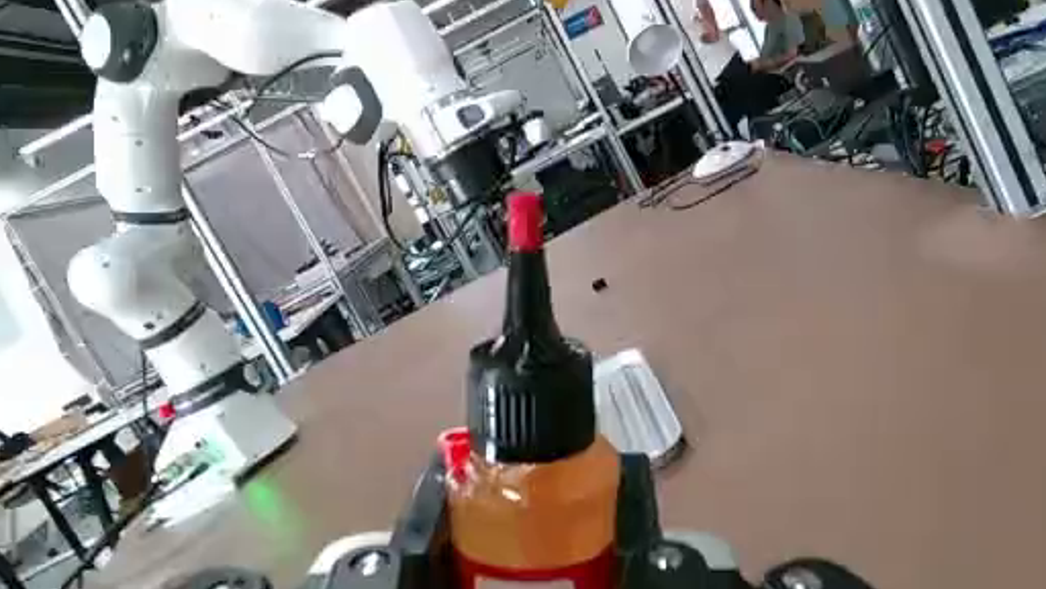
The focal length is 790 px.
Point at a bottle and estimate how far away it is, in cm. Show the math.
Pixel: (532, 469)
Edge pixels: (446, 443), (607, 443)
Span in pixels = 607 − 446 = 161 px
Actual span ≈ 2.7 cm
Distance = focal length × actual span / span in pixels = 790 × 2.7 / 161 = 13.2 cm
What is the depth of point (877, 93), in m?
1.485
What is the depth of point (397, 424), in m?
1.035
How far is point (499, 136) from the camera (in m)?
0.792
